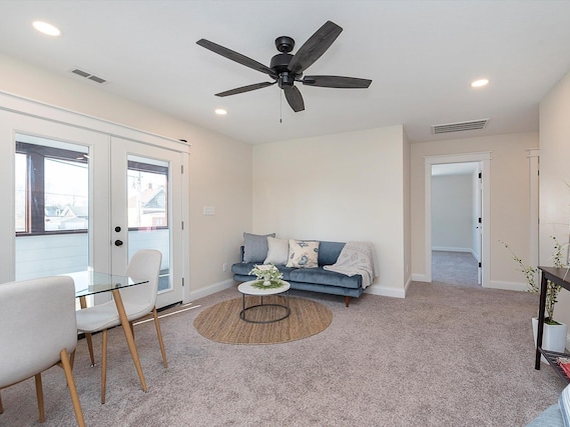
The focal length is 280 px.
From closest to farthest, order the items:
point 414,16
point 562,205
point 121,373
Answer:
point 414,16 → point 121,373 → point 562,205

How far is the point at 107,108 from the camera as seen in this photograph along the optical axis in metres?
3.07

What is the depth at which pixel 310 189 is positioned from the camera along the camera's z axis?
4.76 metres

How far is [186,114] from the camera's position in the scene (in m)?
3.68

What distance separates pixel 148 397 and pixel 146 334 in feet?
3.58

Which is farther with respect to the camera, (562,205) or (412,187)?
(412,187)

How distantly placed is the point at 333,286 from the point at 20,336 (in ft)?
9.73

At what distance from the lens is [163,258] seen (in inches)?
144

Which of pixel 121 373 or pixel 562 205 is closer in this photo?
pixel 121 373

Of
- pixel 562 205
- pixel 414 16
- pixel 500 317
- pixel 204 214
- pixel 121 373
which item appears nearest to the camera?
pixel 414 16

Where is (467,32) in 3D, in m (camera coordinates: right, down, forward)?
(1.32, -1.31, 1.97)

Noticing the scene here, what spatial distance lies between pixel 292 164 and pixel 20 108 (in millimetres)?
3451

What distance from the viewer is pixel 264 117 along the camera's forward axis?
3768 mm

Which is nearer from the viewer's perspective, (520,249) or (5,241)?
(5,241)

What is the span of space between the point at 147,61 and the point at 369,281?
3461 millimetres

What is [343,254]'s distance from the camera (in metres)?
4.00

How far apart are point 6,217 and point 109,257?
0.93m

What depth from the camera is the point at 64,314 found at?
58.9 inches

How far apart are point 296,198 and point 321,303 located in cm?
190

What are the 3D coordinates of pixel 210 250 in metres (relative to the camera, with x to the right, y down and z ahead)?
(-1.14, 0.58, 4.34)

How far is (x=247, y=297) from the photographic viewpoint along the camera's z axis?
4083 mm

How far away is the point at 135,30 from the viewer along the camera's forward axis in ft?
6.59

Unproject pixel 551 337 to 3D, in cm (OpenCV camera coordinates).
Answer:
(206, 96, 208)
